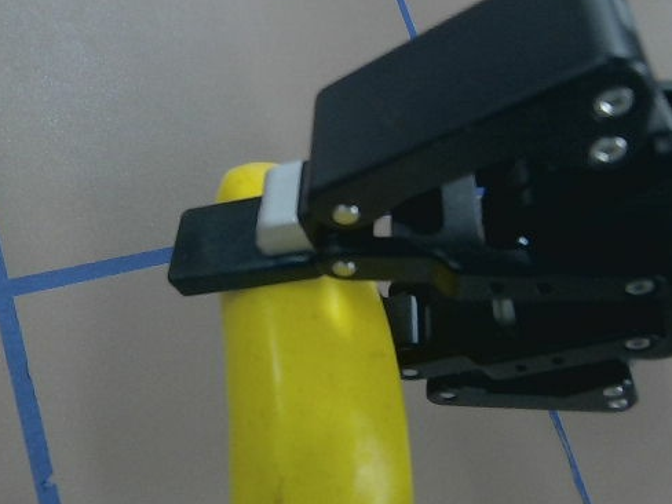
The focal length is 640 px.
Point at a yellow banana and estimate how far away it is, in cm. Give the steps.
Pixel: (321, 470)
Edges: (231, 413), (403, 406)
Span in the image = √((403 - 231)² + (413 - 406)²) = 172 px
True span ≈ 4.6 cm
Depth = focal length × true span / span in the image = 640 × 4.6 / 172 = 17.1 cm
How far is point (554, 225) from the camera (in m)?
0.15
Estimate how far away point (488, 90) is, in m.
0.12
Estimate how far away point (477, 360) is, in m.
0.18
